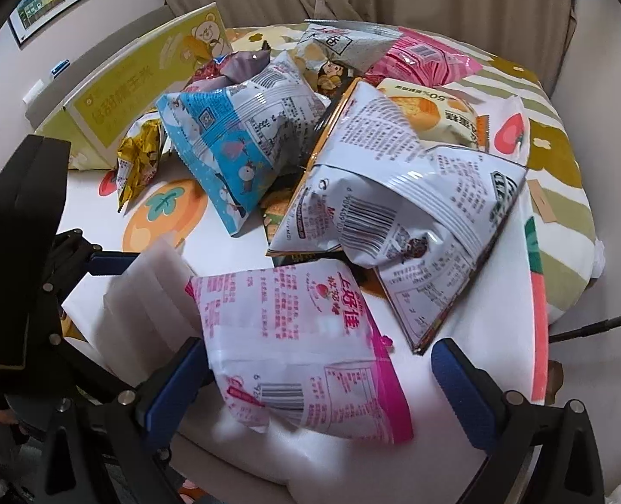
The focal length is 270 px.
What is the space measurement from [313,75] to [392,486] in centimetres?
30.2

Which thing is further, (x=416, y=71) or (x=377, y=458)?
(x=416, y=71)

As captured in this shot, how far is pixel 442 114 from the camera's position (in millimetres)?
146

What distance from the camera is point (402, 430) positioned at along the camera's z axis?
0.319 feet

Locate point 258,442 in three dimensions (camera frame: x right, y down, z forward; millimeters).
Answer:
(-29, 100, 111)

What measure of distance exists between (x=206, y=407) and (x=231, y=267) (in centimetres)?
9.6

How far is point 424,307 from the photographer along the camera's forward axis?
0.379ft

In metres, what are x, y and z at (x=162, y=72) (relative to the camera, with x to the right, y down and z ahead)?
(-0.212, -0.259, 0.267)

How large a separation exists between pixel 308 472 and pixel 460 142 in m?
0.216

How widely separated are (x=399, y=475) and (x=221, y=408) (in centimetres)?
10.3

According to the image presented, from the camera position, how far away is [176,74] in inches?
11.46

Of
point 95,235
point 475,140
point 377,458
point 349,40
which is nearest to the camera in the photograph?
point 377,458

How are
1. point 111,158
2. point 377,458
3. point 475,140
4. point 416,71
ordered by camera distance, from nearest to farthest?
point 377,458 < point 475,140 < point 416,71 < point 111,158

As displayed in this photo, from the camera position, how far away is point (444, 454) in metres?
0.091

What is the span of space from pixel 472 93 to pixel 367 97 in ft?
0.790

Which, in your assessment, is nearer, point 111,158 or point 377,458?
point 377,458

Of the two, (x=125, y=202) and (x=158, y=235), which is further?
(x=125, y=202)

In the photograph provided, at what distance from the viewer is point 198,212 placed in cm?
21.0

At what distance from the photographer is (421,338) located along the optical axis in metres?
0.121

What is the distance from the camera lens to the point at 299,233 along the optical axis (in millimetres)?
131

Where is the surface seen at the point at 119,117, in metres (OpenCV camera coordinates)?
(-0.248, -0.178, 0.241)

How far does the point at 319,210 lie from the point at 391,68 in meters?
0.187

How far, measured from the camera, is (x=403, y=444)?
9.9cm
